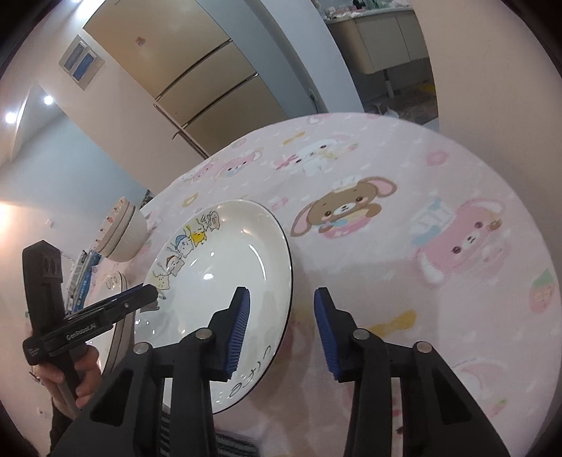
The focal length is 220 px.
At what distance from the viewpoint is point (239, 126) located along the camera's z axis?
110.0 cm

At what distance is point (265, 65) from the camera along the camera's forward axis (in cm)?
120.0

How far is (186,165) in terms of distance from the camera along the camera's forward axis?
1.697m

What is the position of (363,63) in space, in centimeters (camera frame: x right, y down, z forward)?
(50.9, -106.4, 93.0)

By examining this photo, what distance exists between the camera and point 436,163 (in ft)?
0.490

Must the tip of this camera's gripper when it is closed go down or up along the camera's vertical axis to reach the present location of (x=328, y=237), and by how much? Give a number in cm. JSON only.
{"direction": "up", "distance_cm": 3.6}

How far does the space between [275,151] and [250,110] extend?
0.952m

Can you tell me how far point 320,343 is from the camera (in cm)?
12.8

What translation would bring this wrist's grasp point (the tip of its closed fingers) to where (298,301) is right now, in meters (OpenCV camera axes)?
(0.012, 0.011, 0.024)

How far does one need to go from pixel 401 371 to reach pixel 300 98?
71.16 inches

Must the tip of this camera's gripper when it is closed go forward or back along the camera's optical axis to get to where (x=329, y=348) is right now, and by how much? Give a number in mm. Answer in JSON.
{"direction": "back", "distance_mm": 49}

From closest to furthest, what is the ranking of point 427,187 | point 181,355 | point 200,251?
point 181,355
point 427,187
point 200,251

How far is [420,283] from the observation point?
0.115 metres

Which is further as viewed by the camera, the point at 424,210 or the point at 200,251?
the point at 200,251

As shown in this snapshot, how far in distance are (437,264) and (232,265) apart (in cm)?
17.5

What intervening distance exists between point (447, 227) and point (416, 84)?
2.168 metres

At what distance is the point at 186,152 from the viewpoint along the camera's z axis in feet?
5.238

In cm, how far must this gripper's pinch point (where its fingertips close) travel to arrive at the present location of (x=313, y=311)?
3.1

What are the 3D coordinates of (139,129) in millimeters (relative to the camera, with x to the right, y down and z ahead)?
(-1165, -881, 1332)

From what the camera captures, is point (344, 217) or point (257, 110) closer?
point (344, 217)

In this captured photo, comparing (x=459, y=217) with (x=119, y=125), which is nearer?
(x=459, y=217)

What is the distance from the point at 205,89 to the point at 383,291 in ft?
3.947

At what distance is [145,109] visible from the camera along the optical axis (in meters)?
1.217

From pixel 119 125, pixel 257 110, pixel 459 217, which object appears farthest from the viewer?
pixel 119 125

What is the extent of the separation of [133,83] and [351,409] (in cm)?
194.8

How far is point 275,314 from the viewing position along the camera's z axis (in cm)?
14.7

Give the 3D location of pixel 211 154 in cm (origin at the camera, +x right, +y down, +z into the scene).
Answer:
(-42.2, -50.4, 120.1)
